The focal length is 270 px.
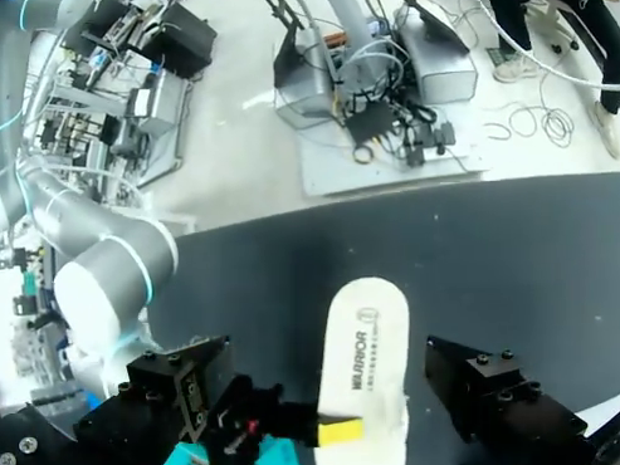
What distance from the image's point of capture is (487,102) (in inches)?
35.02

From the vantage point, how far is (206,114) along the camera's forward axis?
1.608m

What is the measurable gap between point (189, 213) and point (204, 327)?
50.54 inches

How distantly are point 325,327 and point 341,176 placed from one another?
0.810 meters

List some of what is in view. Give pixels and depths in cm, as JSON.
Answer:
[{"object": "insole", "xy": [364, 357], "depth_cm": 19.1}]

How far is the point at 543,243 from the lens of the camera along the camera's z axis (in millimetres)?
246

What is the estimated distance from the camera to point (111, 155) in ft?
7.418

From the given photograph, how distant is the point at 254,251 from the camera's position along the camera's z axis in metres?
0.432

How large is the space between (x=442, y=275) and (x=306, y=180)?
2.988 feet

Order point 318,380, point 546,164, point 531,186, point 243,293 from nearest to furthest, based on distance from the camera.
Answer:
point 531,186 → point 318,380 → point 243,293 → point 546,164

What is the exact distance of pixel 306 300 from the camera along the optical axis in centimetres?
38.5

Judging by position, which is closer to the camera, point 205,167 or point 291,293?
point 291,293

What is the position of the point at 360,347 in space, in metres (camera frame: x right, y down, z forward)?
(0.039, 0.091, 0.193)

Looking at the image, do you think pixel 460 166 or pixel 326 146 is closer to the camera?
pixel 460 166

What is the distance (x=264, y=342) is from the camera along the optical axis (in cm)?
41.3

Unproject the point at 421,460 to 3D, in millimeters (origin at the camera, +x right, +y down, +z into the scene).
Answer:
(175, 366, 279)

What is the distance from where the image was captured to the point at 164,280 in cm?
29.1

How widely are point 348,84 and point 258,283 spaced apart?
834 mm
